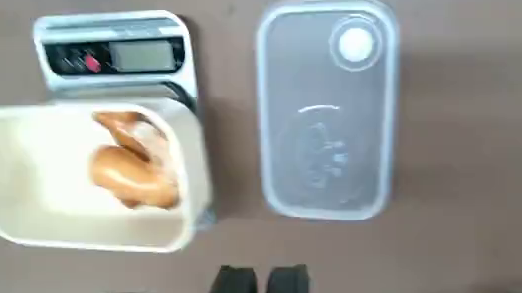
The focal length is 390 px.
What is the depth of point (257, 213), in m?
0.385
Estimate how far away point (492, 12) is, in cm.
27.9
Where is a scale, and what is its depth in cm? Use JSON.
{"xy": [117, 56], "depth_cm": 33.2}
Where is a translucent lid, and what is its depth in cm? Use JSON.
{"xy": [325, 52], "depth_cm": 31.3}
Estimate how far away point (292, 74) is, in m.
0.325
